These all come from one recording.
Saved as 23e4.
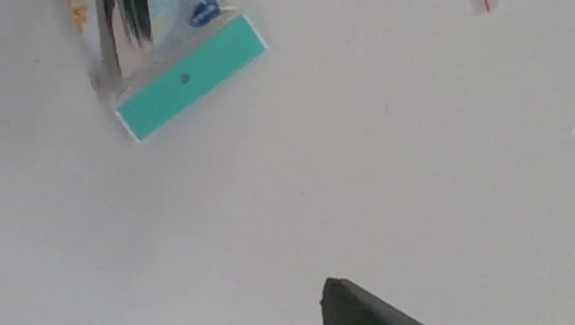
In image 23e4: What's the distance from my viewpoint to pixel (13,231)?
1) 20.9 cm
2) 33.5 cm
2
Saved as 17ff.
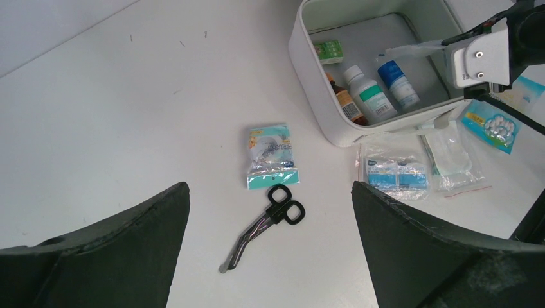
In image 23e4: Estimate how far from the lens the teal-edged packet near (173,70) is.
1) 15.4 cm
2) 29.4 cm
2
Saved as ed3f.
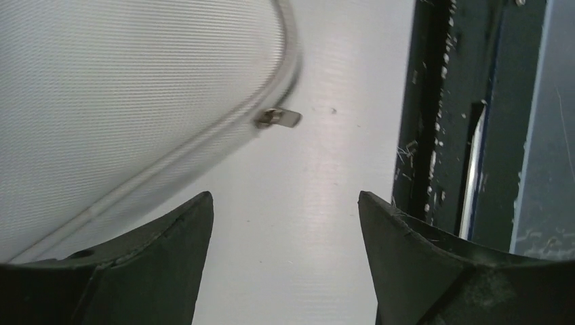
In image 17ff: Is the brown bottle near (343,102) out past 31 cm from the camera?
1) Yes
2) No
1
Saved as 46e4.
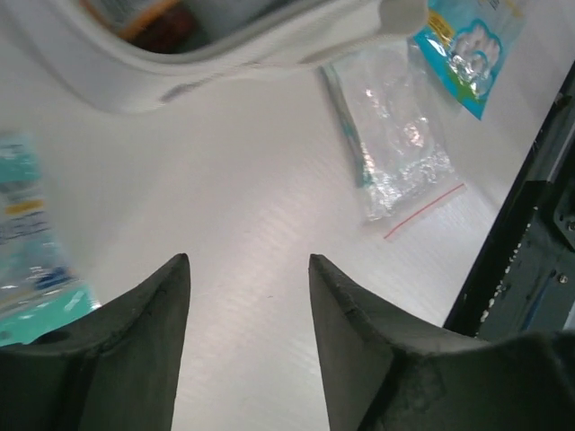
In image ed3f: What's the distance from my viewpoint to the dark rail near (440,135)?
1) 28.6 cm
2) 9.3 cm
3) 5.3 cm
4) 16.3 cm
1
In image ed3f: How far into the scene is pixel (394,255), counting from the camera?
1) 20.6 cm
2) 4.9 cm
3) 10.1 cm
3
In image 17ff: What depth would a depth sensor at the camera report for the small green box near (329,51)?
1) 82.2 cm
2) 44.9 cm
2
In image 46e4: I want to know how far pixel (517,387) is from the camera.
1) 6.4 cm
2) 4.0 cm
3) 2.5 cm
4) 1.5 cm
2
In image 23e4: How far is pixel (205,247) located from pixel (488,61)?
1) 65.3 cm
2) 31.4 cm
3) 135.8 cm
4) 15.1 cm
4
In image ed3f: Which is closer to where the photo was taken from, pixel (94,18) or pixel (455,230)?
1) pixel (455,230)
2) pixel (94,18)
2
